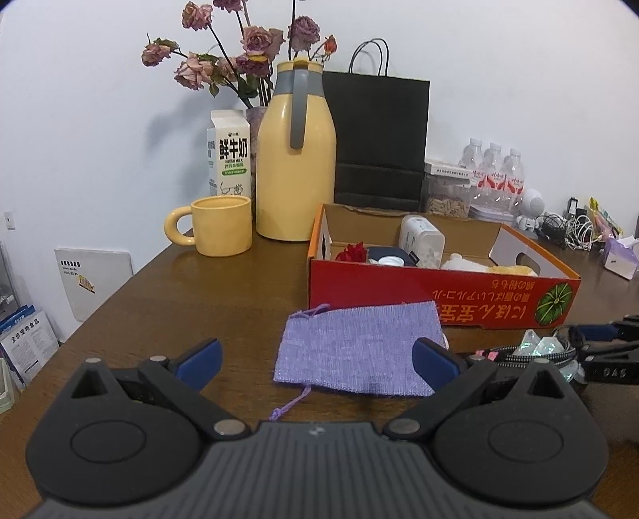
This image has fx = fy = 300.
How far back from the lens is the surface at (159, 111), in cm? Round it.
64 centimetres.
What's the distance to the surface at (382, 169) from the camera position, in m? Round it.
0.58 metres.
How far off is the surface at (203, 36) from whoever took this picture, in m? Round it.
0.55 metres.
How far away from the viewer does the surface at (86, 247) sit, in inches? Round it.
32 inches.
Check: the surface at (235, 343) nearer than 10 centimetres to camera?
No.
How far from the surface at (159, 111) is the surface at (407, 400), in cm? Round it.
84 centimetres.
